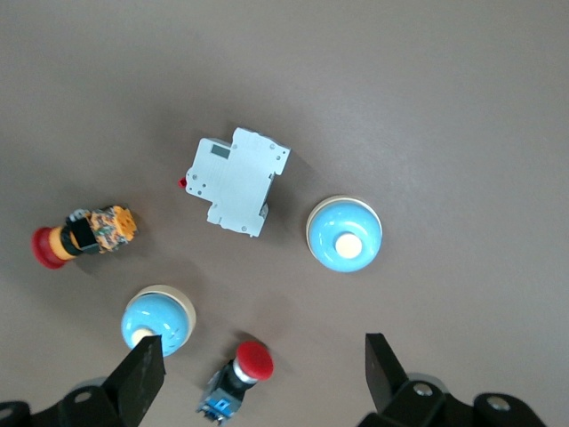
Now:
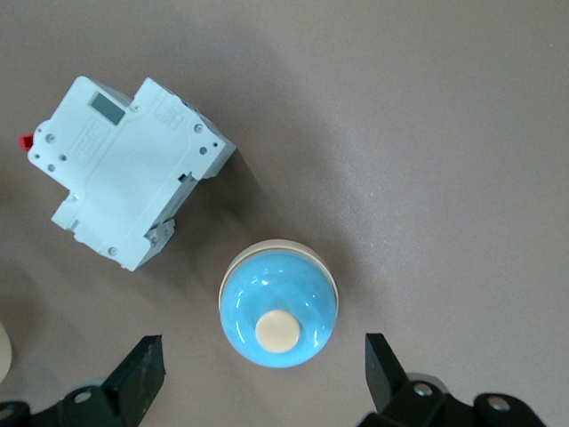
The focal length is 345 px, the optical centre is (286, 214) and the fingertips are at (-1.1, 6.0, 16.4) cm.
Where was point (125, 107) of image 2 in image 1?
[229, 147]
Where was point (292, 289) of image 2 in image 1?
[350, 221]
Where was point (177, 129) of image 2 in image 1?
[260, 150]
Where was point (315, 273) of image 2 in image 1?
[361, 209]
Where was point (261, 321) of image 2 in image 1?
[337, 244]
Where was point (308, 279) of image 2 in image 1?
[358, 214]
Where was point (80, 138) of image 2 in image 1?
[210, 172]
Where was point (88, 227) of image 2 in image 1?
[227, 219]
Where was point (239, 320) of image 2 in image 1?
[325, 248]
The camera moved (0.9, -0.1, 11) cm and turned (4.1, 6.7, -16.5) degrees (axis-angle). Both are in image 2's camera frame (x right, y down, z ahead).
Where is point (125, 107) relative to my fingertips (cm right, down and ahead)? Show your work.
In image 1: (229, 147)
Lens distortion: small
Corrected for the turn = (229, 147) rotated by (-4.1, -6.7, 16.5) degrees = (206, 151)
Disparity in x = 206 - 125 = 81 px
Pixels from centre = 206 - 286 = -80 px
Depth = (focal length × move right - pixels from centre × move ahead) / disparity = (345 × 0.9 - (-80) × 11) / 81 = (310.5 - (-880)) / 81 = 1190.5 / 81 = 14.7 cm
Right of the camera = (x - centre x) × depth / focal length = (125 - 286) × 14.7 / 345 = -6.9 cm
Down from the camera = (y - centre y) × depth / focal length = (107 - 214) × 14.7 / 345 = -4.6 cm
From the fingertips = (right, down, depth) - fingertips = (-6.9, -4.6, 14.7) - (-1.1, 6.0, 16.4) = (-5.8, -10.6, -1.7) cm
If I closed now, would that point be between the fingertips? no
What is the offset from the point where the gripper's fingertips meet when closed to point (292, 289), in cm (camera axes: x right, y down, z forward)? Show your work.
In image 1: (350, 221)
Lens distortion: small
Corrected for the turn = (350, 221) rotated by (-4.1, -6.7, 16.5) degrees = (302, 257)
Disparity in y = 257 - 289 = -32 px
Pixels from centre = 257 - 214 = 43 px
Depth = (focal length × move down - pixels from centre × move ahead) / disparity = (345 × (-0.1) - 43 × 11) / (-32) = (-34.5 - 473) / (-32) = -507.5 / (-32) = 15.9 cm
Right of the camera = (x - centre x) × depth / focal length = (292 - 286) × 15.9 / 345 = 0.3 cm
Down from the camera = (y - centre y) × depth / focal length = (289 - 214) × 15.9 / 345 = 3.5 cm
From the fingertips = (right, down, depth) - fingertips = (0.3, 3.5, 15.9) - (-1.1, 6.0, 16.4) = (1.4, -2.5, -0.5) cm
If I closed now, would that point be between the fingertips? no
